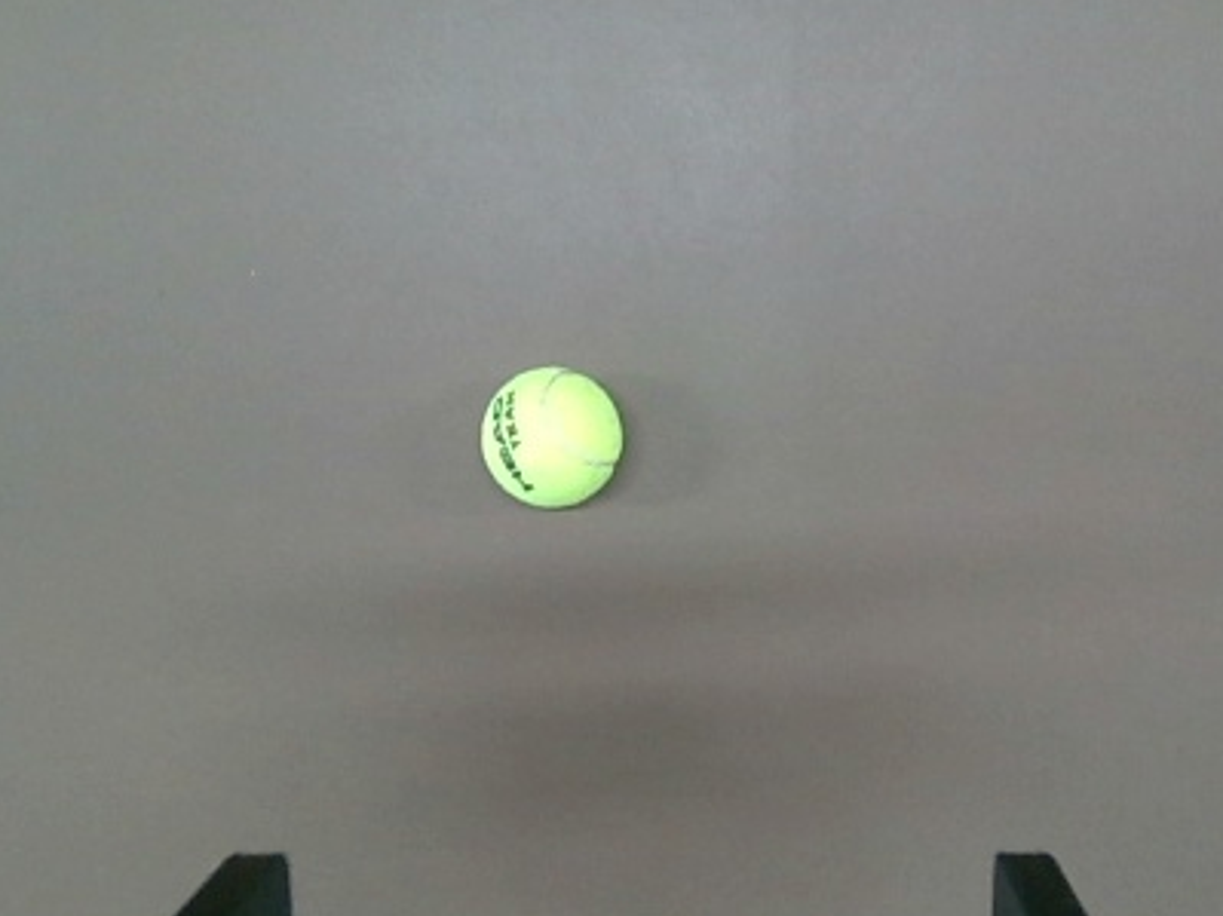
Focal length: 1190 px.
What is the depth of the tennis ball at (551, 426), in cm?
55.2
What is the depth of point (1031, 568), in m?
0.62
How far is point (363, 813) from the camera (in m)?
0.62
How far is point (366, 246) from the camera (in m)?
0.59
